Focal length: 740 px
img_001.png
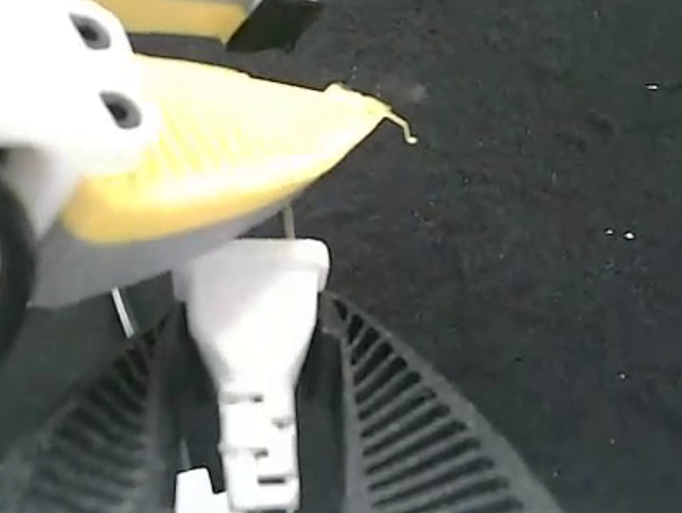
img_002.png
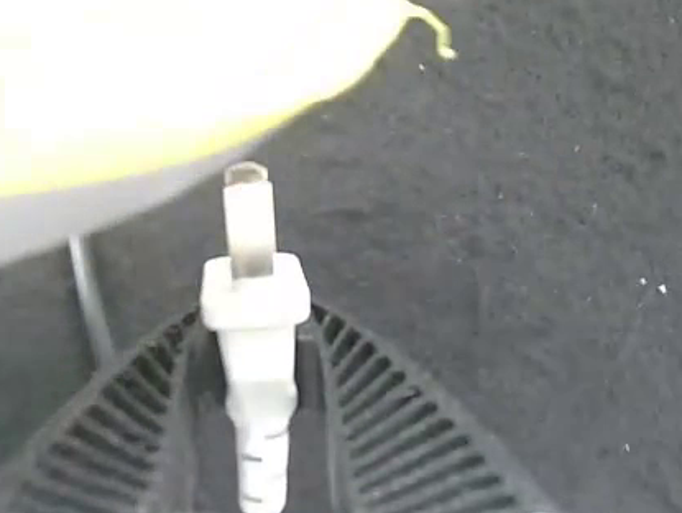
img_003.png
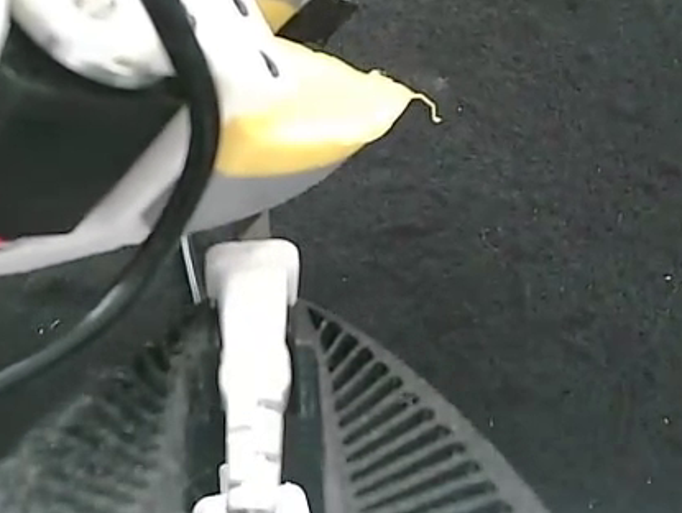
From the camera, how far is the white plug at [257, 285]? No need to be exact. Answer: 13 centimeters
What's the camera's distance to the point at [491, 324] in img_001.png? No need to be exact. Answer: 22 centimeters
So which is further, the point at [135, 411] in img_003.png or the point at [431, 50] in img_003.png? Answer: The point at [431, 50] in img_003.png
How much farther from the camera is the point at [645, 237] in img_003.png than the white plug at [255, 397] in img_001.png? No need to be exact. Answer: 14 centimeters
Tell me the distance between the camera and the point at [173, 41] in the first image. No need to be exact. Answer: 23 centimeters
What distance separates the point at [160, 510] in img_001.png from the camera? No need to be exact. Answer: 9 centimeters
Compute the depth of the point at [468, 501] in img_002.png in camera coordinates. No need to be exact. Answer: 9 centimeters
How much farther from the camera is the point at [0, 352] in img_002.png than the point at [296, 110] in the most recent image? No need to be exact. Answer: 6 centimeters
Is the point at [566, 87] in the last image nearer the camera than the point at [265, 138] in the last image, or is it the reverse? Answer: The point at [265, 138] in the last image
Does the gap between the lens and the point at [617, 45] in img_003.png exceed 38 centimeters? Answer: No
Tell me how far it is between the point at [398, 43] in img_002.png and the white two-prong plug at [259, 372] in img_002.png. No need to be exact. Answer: 12 centimeters
